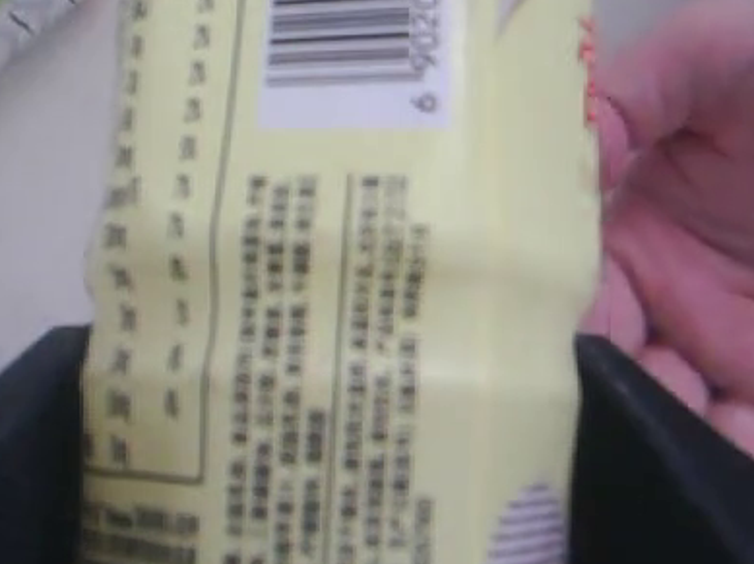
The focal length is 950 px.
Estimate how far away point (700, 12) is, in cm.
17.5
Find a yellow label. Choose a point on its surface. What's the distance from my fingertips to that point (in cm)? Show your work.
Where the fingertips would meet: at (340, 400), depth ≈ 12.0 cm
Yellow label: at (332, 212), depth ≈ 8.7 cm
Ahead = object depth - fingertip depth = 8.7 - 12.0 = -3.3 cm
Right of the fingertips ≈ -0.1 cm
Down from the fingertips ≈ -2.6 cm
Distance = sqrt(ahead^2 + right^2 + down^2) = sqrt((-3.3)^2 + (-0.1)^2 + (-2.6)^2) = 4.2 cm
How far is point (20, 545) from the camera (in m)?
0.089
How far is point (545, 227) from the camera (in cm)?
9.2
